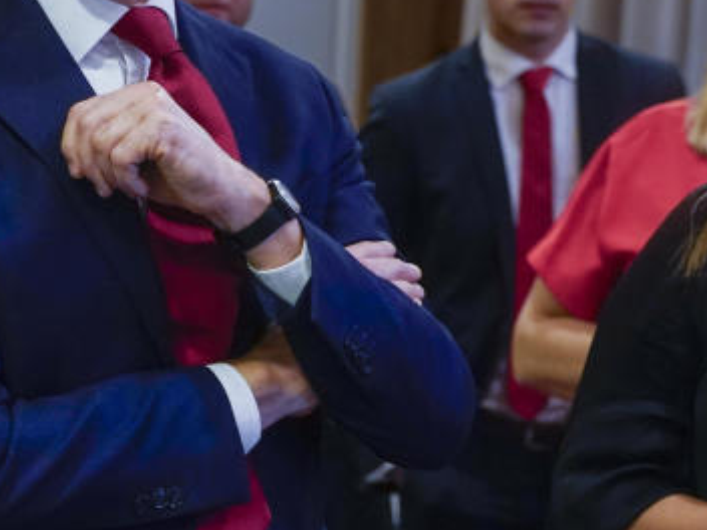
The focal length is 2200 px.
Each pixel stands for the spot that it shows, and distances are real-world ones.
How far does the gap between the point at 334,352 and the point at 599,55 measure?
8.03 ft

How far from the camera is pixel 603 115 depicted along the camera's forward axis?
13.5 ft

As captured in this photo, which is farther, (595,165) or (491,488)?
(491,488)

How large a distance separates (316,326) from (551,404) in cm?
200

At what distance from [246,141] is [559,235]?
1.07 meters

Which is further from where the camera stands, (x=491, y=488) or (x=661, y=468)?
(x=491, y=488)

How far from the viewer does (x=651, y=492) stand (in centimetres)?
224

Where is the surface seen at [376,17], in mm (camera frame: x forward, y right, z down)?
(6088, 64, -688)

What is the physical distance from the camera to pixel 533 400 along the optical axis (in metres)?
3.80

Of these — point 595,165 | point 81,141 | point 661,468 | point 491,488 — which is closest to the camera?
point 81,141

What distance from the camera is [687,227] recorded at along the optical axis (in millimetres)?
2318

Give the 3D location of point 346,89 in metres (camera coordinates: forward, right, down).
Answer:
(6.14, -0.02, -0.49)

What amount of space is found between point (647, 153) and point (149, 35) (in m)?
1.22

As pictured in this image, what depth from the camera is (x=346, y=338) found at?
1.85m

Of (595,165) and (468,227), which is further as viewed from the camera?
(468,227)

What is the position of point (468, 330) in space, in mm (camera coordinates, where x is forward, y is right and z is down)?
(3926, 205, 116)

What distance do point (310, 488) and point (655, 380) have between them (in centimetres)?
47

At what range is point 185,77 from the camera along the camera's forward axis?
194cm

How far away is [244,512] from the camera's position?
190 centimetres

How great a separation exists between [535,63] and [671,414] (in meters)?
1.96

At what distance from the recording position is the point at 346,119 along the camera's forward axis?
217 cm

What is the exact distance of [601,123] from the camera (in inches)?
162

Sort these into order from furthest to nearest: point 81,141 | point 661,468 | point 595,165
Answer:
1. point 595,165
2. point 661,468
3. point 81,141
